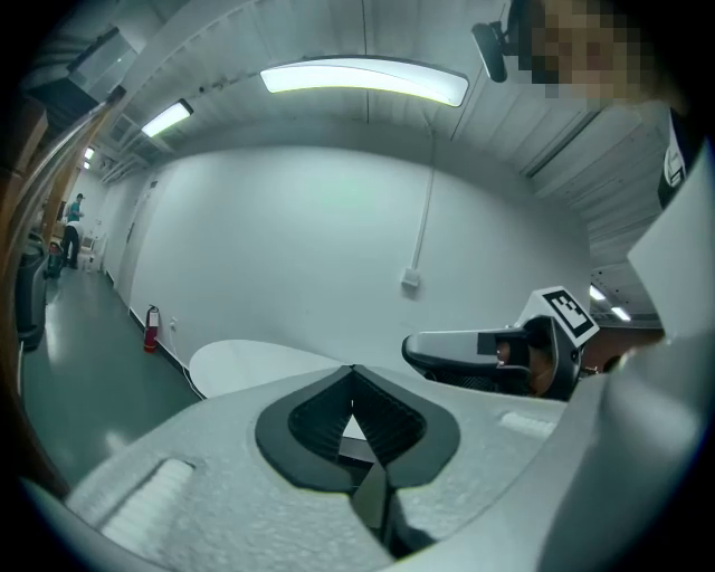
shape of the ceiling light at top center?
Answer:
long rectangle, bowed by the lens
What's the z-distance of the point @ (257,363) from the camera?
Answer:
636 mm
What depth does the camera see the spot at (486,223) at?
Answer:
1012 mm
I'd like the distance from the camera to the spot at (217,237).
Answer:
1126 mm
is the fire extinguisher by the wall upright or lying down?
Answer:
upright
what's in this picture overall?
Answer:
A fisheye gripper-camera view of a white-walled indoor space with black gripper fingers in front, another handheld device with a marker on it at right, and people in the background at left.
